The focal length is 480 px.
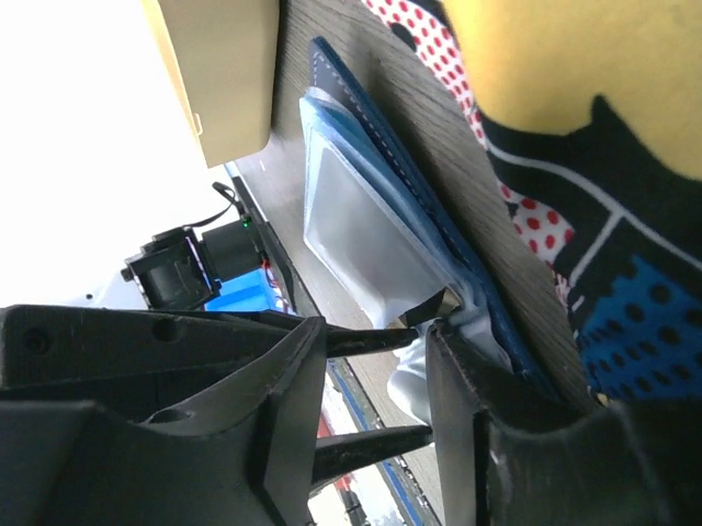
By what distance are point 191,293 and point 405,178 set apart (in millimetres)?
440

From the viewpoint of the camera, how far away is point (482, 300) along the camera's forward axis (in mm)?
113

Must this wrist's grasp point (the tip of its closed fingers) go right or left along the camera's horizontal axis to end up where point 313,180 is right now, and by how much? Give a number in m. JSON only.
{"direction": "left", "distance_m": 0.019}

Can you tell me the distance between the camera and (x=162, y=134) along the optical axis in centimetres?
75.2

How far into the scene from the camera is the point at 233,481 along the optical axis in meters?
0.06

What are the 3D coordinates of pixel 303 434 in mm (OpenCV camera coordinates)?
(-11, 40, 110)

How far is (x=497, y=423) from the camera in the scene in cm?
6.3

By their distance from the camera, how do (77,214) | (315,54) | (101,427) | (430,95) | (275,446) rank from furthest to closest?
(77,214) > (315,54) > (430,95) > (275,446) > (101,427)

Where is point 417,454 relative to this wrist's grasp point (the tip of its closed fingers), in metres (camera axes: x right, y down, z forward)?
(0.031, 0.091, 0.121)

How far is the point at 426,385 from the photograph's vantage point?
15.2cm

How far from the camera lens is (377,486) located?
18.90 inches

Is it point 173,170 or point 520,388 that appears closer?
point 520,388

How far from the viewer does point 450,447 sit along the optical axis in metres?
0.10

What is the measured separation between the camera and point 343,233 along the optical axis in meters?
0.15

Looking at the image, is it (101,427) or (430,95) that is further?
(430,95)

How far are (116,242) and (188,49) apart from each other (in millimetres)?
772

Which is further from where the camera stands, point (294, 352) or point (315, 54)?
point (315, 54)

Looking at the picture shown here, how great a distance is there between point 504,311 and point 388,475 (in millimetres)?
313

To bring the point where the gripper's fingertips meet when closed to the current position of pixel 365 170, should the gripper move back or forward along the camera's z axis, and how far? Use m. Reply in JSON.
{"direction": "back", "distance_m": 0.026}

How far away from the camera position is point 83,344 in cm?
14.0

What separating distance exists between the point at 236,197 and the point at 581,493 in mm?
607

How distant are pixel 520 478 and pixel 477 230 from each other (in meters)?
0.07

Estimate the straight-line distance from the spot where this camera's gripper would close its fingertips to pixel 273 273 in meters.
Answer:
0.42

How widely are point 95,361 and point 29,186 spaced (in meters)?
0.73

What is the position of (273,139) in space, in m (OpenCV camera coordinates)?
(-0.048, -0.078, 0.304)

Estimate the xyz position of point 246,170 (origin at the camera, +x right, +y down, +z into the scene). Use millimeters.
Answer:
(-115, -103, 538)

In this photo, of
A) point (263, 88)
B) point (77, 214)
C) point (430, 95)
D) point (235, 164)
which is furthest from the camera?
point (77, 214)
